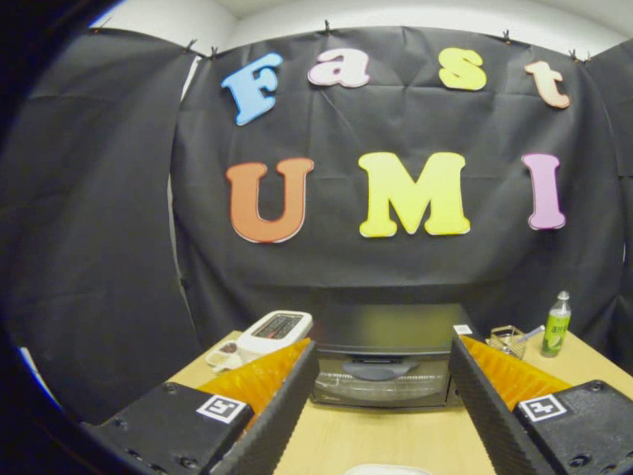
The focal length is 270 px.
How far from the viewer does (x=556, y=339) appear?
40.7cm

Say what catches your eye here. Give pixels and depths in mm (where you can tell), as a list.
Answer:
- toaster oven (385,358): 372 mm
- bench (389,440): 325 mm
- green bottle (557,327): 408 mm
- small dish (225,357): 647 mm
- white appliance (273,331): 544 mm
- small glass (506,340)

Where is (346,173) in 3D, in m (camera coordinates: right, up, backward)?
(0.088, 0.234, -0.842)

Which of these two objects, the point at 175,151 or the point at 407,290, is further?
the point at 175,151

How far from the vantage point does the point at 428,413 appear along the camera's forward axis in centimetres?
37.8

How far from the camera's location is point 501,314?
684 mm

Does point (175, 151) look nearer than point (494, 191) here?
No

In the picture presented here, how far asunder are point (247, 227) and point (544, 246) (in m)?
0.99

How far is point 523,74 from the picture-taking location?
66.4cm

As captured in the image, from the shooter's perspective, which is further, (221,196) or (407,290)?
(221,196)

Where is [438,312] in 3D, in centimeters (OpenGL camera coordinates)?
(24.8, -18.2, -50.6)

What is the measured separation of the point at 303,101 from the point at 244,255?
0.65 m

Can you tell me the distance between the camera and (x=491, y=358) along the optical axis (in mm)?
97

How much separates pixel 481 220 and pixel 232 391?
0.83 m

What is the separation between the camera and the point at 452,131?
75.8 centimetres

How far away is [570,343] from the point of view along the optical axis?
1.406 ft

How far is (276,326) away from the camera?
57.4 centimetres

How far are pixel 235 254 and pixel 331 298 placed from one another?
37.0 cm
